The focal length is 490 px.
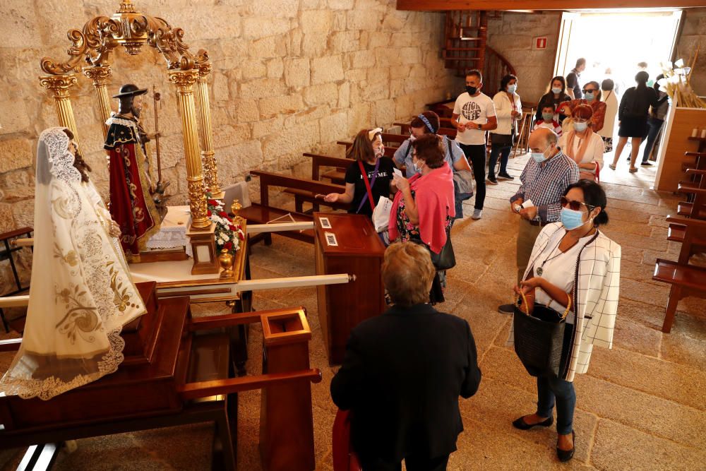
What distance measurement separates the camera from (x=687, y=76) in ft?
23.0

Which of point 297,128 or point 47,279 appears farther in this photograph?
point 297,128

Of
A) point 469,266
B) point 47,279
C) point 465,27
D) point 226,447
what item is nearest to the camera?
point 47,279

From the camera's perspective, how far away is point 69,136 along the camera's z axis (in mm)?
1854

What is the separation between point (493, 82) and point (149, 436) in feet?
30.8

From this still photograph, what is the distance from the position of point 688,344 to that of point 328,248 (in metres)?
2.67

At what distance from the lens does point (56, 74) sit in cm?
256

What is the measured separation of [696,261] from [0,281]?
618 cm

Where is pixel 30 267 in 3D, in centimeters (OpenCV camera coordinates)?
(-260, 26, 396)

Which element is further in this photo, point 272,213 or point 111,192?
point 272,213

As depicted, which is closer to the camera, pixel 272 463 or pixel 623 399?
pixel 272 463

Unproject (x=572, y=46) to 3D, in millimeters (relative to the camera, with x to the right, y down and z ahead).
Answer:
(4118, -3543, 9211)

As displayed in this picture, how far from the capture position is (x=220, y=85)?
5176 millimetres

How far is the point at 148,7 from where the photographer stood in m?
4.39

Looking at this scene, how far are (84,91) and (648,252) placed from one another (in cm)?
548

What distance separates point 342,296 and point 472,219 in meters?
3.24

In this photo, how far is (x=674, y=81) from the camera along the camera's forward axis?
6.68 meters

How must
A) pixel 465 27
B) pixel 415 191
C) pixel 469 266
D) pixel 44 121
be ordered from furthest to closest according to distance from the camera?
1. pixel 465 27
2. pixel 469 266
3. pixel 44 121
4. pixel 415 191

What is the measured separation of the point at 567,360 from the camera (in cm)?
231

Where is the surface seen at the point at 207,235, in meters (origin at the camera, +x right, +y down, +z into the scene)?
(-0.83, 0.00, 2.80)

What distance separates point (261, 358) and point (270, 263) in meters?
1.60

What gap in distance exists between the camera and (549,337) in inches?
87.6

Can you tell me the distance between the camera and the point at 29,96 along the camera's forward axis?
3.70 metres
